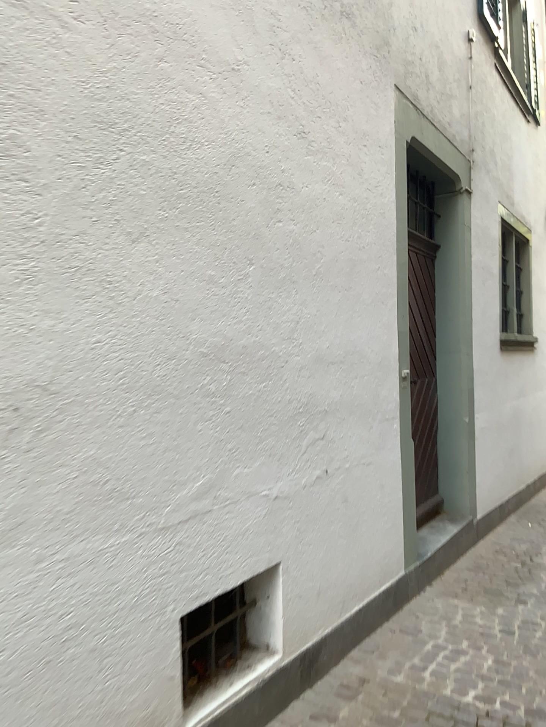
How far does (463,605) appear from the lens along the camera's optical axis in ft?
12.0

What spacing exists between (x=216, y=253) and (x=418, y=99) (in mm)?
2620

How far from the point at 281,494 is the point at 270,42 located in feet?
6.23

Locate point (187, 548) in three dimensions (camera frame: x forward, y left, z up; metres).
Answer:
(2.04, 0.28, -0.65)

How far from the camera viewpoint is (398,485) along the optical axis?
3629 millimetres

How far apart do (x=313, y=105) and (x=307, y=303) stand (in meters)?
0.95

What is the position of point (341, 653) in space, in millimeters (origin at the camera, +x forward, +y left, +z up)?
(2943, -336, -1442)

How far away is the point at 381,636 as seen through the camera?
3.19 meters

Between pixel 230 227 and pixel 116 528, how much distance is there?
1.16 meters

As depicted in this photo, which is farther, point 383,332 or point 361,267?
point 383,332

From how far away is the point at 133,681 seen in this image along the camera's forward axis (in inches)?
71.1

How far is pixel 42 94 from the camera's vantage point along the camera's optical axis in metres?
1.58

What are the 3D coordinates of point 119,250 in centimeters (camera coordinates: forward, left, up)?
(181, 45, 32)

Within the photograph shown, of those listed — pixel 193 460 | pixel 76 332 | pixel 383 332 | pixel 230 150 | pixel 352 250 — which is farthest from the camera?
pixel 383 332

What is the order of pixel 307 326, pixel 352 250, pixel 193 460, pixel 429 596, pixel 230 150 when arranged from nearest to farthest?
pixel 193 460, pixel 230 150, pixel 307 326, pixel 352 250, pixel 429 596

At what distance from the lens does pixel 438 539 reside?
433cm

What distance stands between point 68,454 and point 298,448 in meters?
1.25

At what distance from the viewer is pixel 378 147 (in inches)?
138

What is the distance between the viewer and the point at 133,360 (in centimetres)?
185

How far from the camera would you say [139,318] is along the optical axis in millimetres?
1877

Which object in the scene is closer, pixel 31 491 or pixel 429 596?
pixel 31 491

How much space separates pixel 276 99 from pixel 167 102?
734 millimetres

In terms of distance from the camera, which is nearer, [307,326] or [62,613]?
[62,613]
